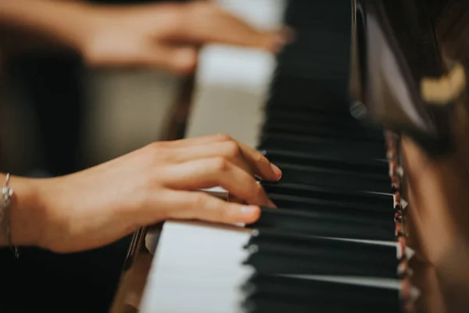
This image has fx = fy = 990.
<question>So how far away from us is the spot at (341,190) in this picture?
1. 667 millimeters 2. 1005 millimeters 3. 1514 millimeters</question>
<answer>1</answer>
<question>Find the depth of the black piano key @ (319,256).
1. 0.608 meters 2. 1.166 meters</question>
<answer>1</answer>
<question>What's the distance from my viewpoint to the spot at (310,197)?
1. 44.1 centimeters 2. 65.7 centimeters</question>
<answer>2</answer>
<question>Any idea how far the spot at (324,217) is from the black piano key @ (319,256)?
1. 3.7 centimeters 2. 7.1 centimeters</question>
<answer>1</answer>
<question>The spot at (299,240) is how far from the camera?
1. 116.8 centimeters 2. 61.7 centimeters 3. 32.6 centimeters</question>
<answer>2</answer>
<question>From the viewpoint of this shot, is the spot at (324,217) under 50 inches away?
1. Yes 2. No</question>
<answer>1</answer>
